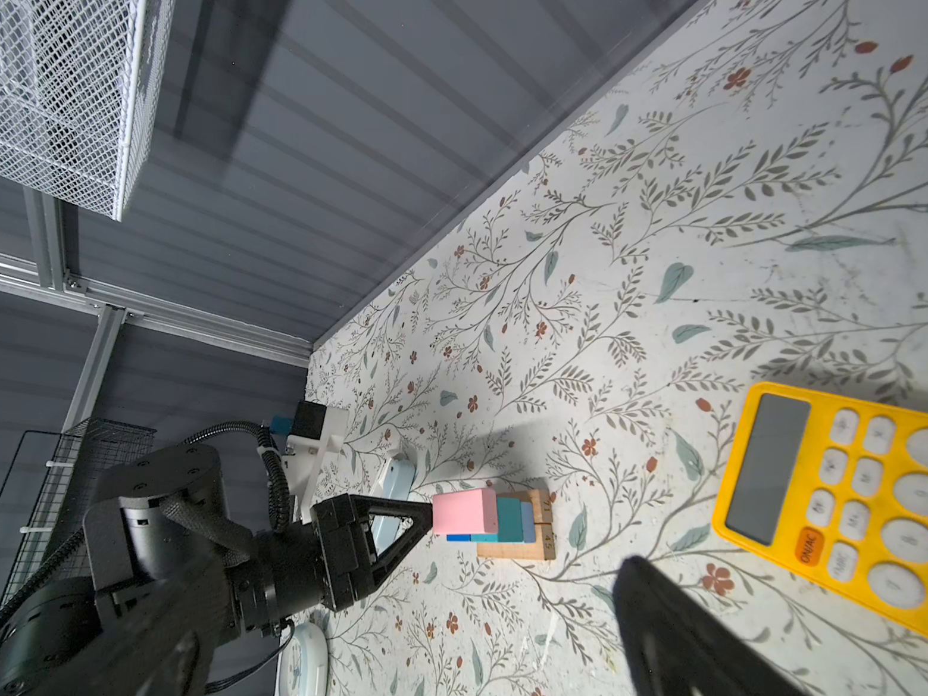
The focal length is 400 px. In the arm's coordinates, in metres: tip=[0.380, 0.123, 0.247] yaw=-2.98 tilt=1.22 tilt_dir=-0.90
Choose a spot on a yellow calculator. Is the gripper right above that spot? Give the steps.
Yellow calculator: at (866, 495)
Going straight down, the gripper lands at: (757, 576)
Offset right in the image ~ 0.059 m
Offset up in the image ~ 0.030 m
Image right, in the arm's axes = (cos(yaw), sin(yaw)) = (cos(-2.98), sin(-2.98)) = (-0.987, -0.161)
Image up, in the arm's axes = (-sin(yaw), cos(yaw)) = (0.161, -0.987)
Move = offset right * image right + offset up * image up = 0.059 * (-0.987, -0.161) + 0.030 * (0.161, -0.987) = (-0.053, -0.039) m
Goal = tip + move = (0.380, 0.123) + (-0.053, -0.039) = (0.327, 0.084) m
Distance to move = sqrt((-0.053)**2 + (-0.039)**2) = 0.066 m
Lined up (within 0.02 m)? 0.066 >= 0.02, so no
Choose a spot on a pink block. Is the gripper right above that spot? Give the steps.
Pink block: at (462, 512)
Going straight down, the gripper lands at: (757, 576)
Offset right in the image ~ -0.156 m
Offset up in the image ~ 0.043 m
Image right, in the arm's axes = (cos(yaw), sin(yaw)) = (cos(-2.98), sin(-2.98)) = (-0.987, -0.161)
Image up, in the arm's axes = (-sin(yaw), cos(yaw)) = (0.161, -0.987)
Move = offset right * image right + offset up * image up = -0.156 * (-0.987, -0.161) + 0.043 * (0.161, -0.987) = (0.161, -0.017) m
Goal = tip + move = (0.380, 0.123) + (0.161, -0.017) = (0.541, 0.106) m
Distance to move = sqrt(0.161**2 + (-0.017)**2) = 0.162 m
Lined up (within 0.02 m)? 0.162 >= 0.02, so no
